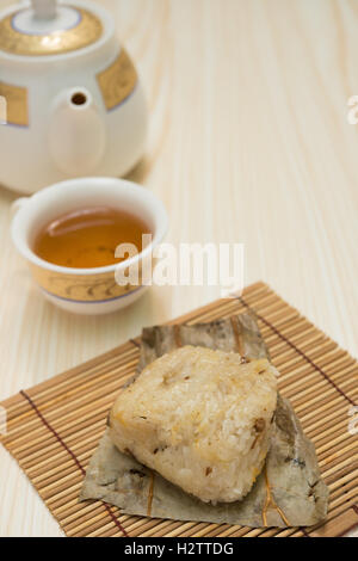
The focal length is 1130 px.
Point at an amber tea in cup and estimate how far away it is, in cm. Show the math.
Location: (88, 236)
Edge pixels: (34, 247), (147, 226)
Apparent size = √((147 − 34)² + (247 − 226)²) = 115 px
True size ≈ 6.1 cm
Depth = focal length × true size ÷ apparent size = 1130 × 6.1 ÷ 115 = 59.9 cm
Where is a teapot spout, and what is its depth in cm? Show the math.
Location: (76, 133)
Edge pixels: (73, 88), (79, 176)
Apparent size = √((79 − 73)² + (176 − 88)²) = 88 px
True size ≈ 4.9 cm
Depth = focal length × true size ÷ apparent size = 1130 × 4.9 ÷ 88 = 62.9 cm
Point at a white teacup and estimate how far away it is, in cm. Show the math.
Location: (86, 279)
Edge pixels: (56, 304), (113, 178)
Apparent size = √((113 − 56)² + (304 − 178)²) = 138 px
True size ≈ 7.2 cm
Depth = focal length × true size ÷ apparent size = 1130 × 7.2 ÷ 138 = 59.0 cm
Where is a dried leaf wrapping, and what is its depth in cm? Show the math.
Location: (271, 488)
Edge pixels: (109, 429), (326, 491)
Apparent size = √((326 − 109)² + (491 − 429)²) = 226 px
True size ≈ 10.1 cm
Depth = focal length × true size ÷ apparent size = 1130 × 10.1 ÷ 226 = 50.5 cm
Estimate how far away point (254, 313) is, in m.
0.59
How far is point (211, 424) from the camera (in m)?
0.49
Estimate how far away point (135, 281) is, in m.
0.58
